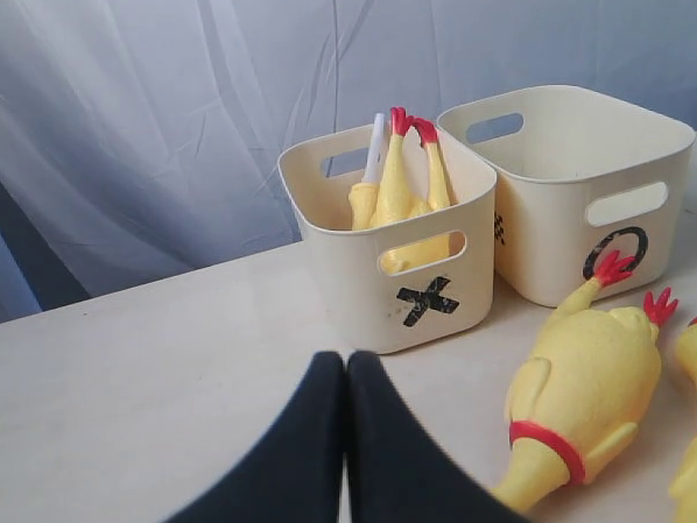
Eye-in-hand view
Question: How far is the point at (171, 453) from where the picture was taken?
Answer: 0.488 meters

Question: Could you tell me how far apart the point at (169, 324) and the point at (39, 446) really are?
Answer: 0.176 meters

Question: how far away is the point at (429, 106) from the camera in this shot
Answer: 0.860 meters

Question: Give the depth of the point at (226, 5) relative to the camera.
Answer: 0.725 meters

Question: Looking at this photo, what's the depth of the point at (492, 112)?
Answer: 0.691 meters

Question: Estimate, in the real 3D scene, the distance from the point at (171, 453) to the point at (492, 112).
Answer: 0.511 meters

